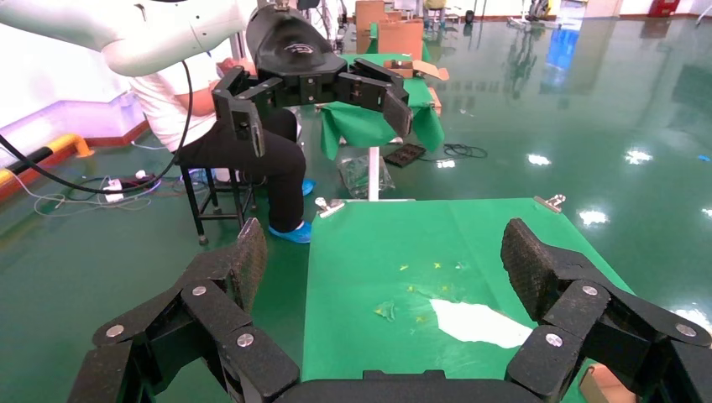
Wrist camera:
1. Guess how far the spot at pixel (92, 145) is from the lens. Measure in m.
2.8 meters.
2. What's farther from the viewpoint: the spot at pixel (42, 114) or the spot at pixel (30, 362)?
The spot at pixel (42, 114).
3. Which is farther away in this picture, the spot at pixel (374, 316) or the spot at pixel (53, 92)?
The spot at pixel (53, 92).
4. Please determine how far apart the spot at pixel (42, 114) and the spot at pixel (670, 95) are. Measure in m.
5.1 meters.
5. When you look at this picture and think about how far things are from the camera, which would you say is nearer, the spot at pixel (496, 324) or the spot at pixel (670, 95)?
The spot at pixel (496, 324).
